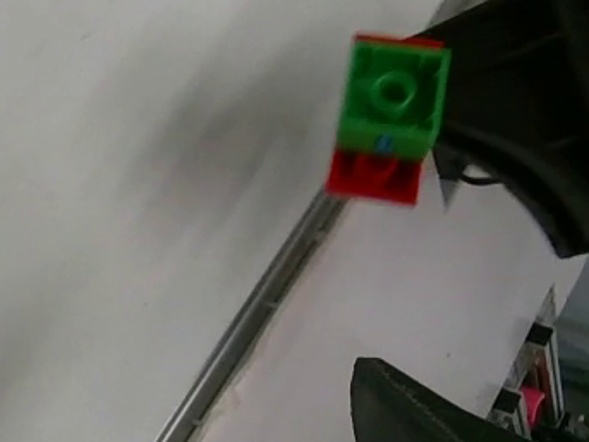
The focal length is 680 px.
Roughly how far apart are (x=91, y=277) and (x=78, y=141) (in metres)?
0.067

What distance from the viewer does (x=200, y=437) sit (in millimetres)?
414

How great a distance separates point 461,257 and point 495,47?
1.396 ft

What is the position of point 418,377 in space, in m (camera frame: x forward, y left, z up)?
(0.679, -0.121, -0.155)

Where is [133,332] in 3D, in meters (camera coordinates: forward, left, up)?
(0.353, 0.087, -0.060)

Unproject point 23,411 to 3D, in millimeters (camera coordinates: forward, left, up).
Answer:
(302, 130, -91)

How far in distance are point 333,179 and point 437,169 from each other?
36.9 centimetres

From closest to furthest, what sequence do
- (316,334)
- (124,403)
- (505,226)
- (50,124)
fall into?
(50,124) → (124,403) → (316,334) → (505,226)

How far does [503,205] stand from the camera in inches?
29.99

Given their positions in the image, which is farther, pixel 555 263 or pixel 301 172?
pixel 555 263

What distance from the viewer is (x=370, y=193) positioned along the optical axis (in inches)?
9.84

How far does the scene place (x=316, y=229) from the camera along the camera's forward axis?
484 mm

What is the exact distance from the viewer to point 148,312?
1.182ft

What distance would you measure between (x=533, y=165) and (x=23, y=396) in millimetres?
244

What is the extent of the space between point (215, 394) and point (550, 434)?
0.875 meters

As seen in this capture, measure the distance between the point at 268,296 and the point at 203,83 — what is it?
155mm

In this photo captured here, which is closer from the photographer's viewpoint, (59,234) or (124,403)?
(59,234)

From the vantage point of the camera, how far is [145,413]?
37.3 cm

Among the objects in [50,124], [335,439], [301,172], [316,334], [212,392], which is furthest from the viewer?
[335,439]

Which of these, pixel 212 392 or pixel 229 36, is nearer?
pixel 229 36

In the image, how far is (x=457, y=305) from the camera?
721mm

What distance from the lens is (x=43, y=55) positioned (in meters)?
0.281

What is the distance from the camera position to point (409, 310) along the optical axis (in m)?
0.626
